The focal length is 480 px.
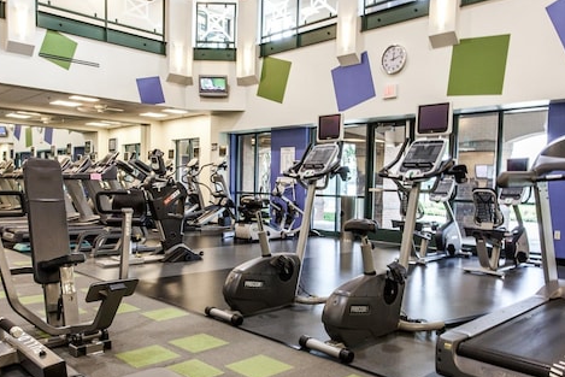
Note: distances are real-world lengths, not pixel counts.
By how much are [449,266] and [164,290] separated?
4.00m

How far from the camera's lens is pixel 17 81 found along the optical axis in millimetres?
9091

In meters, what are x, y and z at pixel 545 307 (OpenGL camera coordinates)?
(1.94, -0.88, -3.50)

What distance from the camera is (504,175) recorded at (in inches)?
130

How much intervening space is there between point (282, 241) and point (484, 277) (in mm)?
4138

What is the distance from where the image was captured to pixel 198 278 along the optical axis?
18.8 ft

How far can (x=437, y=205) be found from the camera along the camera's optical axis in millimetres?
9013

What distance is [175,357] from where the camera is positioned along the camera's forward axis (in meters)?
3.20

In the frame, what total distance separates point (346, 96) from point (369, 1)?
178 centimetres

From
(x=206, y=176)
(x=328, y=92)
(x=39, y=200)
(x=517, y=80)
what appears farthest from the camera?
(x=206, y=176)

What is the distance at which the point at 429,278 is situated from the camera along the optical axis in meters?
5.90

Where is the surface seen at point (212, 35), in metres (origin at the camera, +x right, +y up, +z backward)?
(-1.69, 3.68, -11.98)

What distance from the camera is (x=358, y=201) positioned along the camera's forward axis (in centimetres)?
989

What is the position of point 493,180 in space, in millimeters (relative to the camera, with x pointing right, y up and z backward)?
(3401, 132, -7783)

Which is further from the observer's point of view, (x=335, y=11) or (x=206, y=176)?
(x=206, y=176)

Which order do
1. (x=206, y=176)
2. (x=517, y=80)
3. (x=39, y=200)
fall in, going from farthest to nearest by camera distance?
(x=206, y=176) → (x=517, y=80) → (x=39, y=200)

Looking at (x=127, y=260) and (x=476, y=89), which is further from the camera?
(x=476, y=89)

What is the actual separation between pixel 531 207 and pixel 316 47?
206 inches

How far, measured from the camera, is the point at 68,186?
26.7 feet

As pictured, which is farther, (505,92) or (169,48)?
(169,48)

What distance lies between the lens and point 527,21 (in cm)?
720

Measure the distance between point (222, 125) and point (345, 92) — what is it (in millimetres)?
3853

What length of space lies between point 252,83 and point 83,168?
4.48 m
